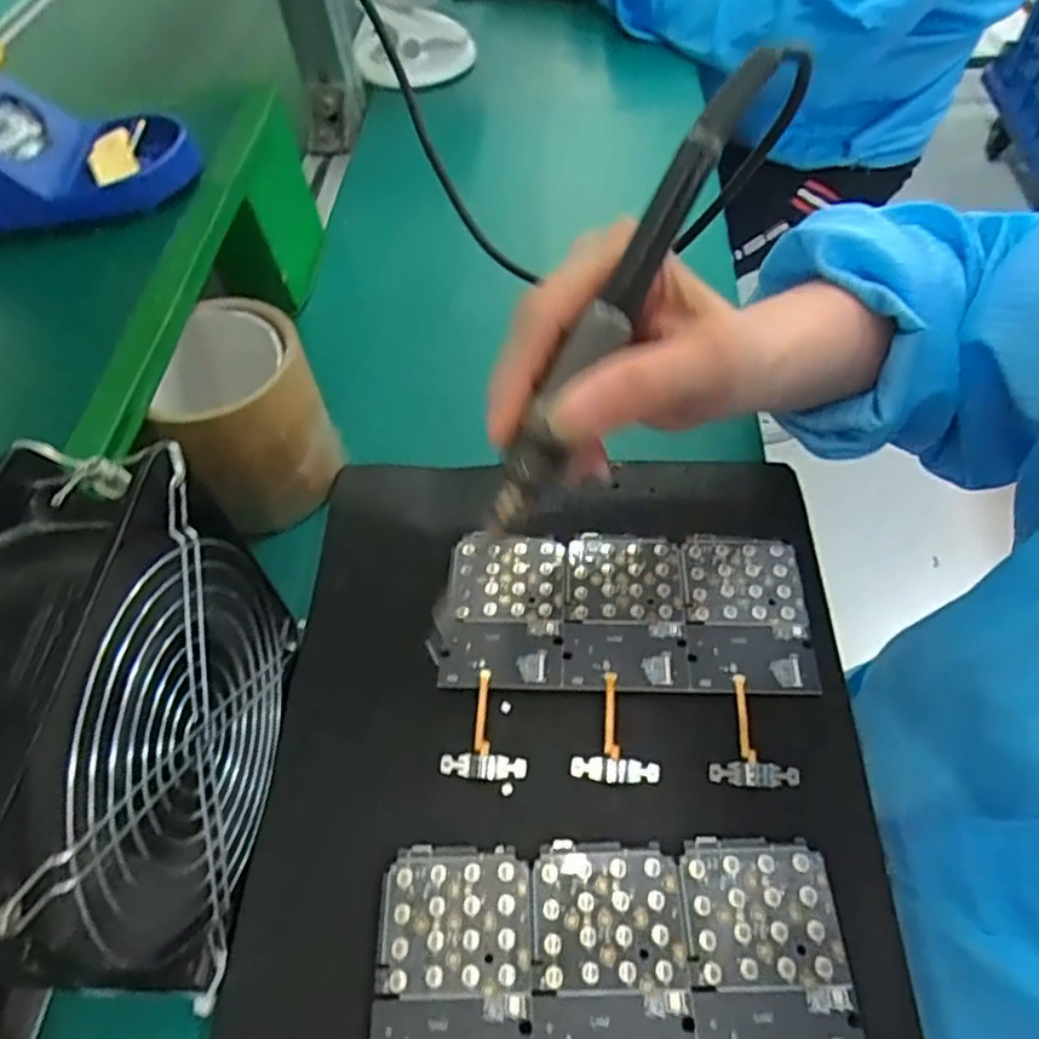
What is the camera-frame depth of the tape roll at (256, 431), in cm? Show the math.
Edges: (181, 335), (327, 497)
True size across the view ~ 11.3 cm
Apparent size = sqrt((327 - 181)**2 + (497 - 335)**2) = 218 px
Focal length ~ 710 px
Distance from the camera = focal length * true size / apparent size = 710 * 11.3 / 218 = 36.8 cm
